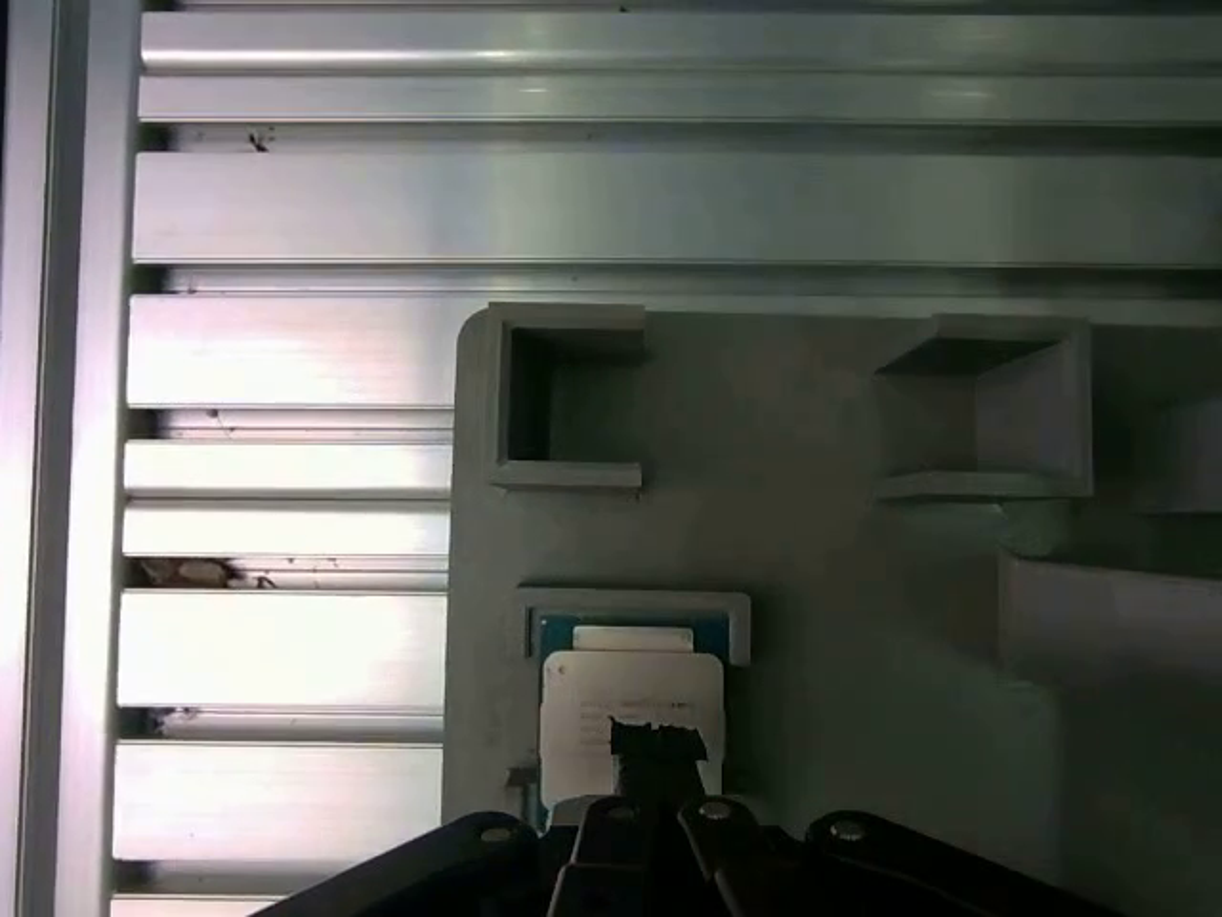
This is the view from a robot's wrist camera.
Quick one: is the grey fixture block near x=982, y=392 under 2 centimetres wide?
No
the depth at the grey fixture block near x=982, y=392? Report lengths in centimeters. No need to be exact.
About 19 centimetres
